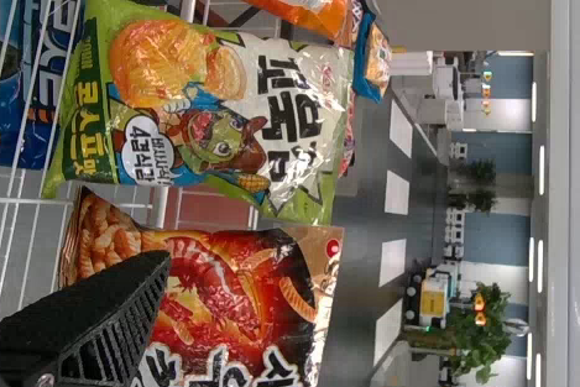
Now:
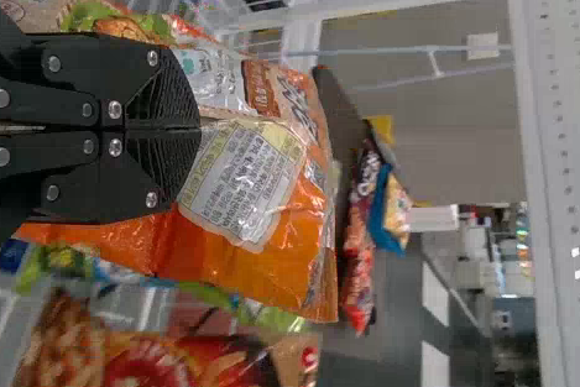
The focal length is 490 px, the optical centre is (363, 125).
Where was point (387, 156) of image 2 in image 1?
[370, 4]
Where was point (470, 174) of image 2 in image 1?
[450, 23]
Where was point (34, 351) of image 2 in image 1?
[75, 250]
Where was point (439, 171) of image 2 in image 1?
[419, 18]
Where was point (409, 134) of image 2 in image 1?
out of view
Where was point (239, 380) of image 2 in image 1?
[274, 272]
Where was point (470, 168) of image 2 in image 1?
[451, 17]
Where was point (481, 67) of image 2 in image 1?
out of view
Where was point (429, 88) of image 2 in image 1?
out of view
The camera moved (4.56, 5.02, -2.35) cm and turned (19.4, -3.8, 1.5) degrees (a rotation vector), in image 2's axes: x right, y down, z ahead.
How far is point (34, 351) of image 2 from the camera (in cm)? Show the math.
In image 1: (75, 250)
Lens distortion: small
Without the rotation = (75, 250) rotated by (-19.4, 3.8, -1.5) degrees = (81, 451)
Parallax in y = 451 - 351 = 100 px
Pixels from centre = 451 - 125 = 326 px
Depth = (focal length * move down - pixels from centre * move ahead) / parallax = (490 * 5.02 - 326 * (-2.35)) / 100 = (2459.8 - (-766.1)) / 100 = 3225.9 / 100 = 32.3 cm
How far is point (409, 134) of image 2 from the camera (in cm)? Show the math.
In image 1: out of view, so can't triangulate
Depth by eye: about 186.3 cm
